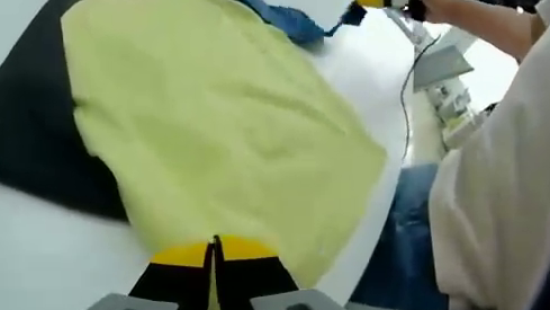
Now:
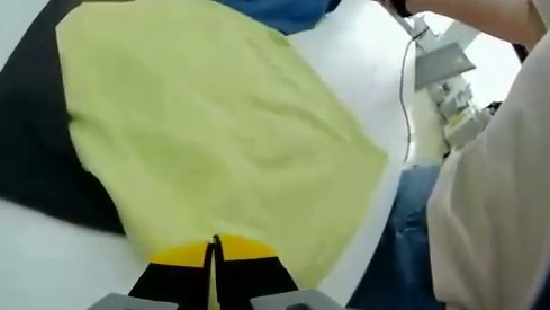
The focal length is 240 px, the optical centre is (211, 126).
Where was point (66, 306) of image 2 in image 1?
[66, 294]
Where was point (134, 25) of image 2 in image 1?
[138, 18]
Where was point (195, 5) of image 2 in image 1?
[197, 1]
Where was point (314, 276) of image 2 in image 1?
[315, 271]
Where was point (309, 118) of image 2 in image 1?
[310, 112]
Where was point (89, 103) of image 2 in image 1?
[94, 90]
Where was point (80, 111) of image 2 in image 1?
[85, 97]
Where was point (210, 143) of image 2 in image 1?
[214, 132]
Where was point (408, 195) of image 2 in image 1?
[408, 192]
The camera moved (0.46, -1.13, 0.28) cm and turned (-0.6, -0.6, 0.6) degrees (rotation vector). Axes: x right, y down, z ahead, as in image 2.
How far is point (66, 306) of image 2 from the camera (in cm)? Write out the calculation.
In image 1: (66, 294)
Lens distortion: too large to triangulate
Depth ≈ 10.0 cm
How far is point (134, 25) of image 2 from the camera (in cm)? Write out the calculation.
In image 1: (138, 18)
Lens distortion: too large to triangulate
Depth ≈ 24.1 cm
